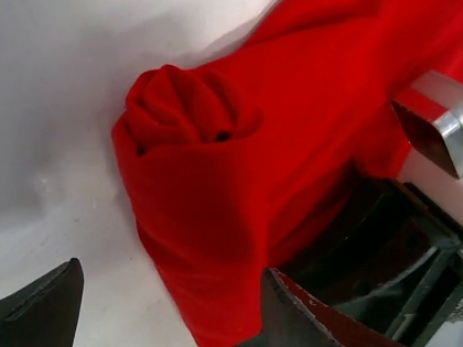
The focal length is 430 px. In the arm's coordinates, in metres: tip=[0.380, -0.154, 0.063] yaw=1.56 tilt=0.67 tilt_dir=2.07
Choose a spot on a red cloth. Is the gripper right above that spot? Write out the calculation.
Red cloth: at (245, 149)
Spot straight below the gripper: (108, 213)
Offset right in the image ≈ 0.031 m
Offset up in the image ≈ 0.039 m
Image right, in the arm's axes = (cos(yaw), sin(yaw)) = (cos(1.56), sin(1.56)) = (0.011, 1.000)
Image up, in the arm's axes = (-sin(yaw), cos(yaw)) = (-1.000, 0.011)
Move = offset right · image right + offset up · image up = 0.031 · (0.011, 1.000) + 0.039 · (-1.000, 0.011) = (-0.039, 0.031) m
New position = tip + move = (0.380, -0.154) + (-0.039, 0.031) = (0.341, -0.123) m
Distance to move = √((-0.039)² + 0.031²) = 0.050 m
Lined up (within 0.02 m)? 0.050 ≥ 0.02, so no
